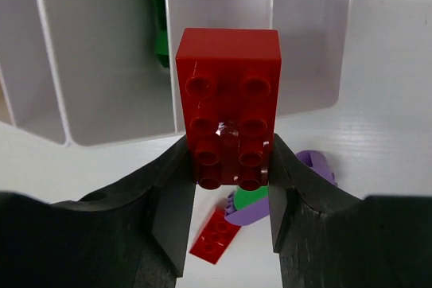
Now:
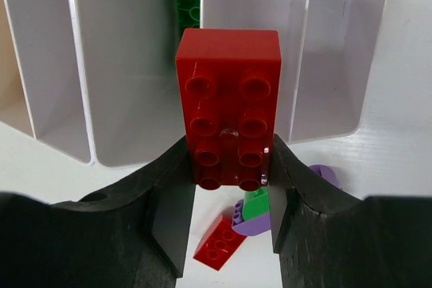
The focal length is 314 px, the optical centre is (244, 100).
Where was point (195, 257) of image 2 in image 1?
[191, 251]
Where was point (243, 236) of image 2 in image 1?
[237, 227]
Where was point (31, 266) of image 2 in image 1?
on the gripper
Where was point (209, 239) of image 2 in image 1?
[204, 232]
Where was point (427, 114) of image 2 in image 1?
[412, 92]
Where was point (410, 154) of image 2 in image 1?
[399, 134]
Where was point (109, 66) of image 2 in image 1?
[80, 46]
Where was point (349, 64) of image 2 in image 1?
[328, 43]
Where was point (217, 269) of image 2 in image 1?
[213, 262]
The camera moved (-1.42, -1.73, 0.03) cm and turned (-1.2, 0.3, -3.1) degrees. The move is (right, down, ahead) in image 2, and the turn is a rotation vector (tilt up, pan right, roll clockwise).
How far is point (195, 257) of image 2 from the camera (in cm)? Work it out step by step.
Same point in image 1: (191, 251)
Lens distortion: small
Without the rotation = (191, 251) rotated by (1.2, -0.3, 3.1) degrees = (182, 240)
Shift in y = 240 - 257 = -17 px
Pixels from centre = 240 - 100 = 140 px
Depth = (focal length × move down - pixels from centre × move ahead) / shift = (314 × (-1.73) - 140 × 0.03) / (-17) = (-543.22 - 4.2) / (-17) = -547.42 / (-17) = 32.2 cm
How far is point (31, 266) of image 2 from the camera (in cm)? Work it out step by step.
Same point in image 1: it moves with the camera, so can't triangulate
Estimated depth ≈ 3.8 cm
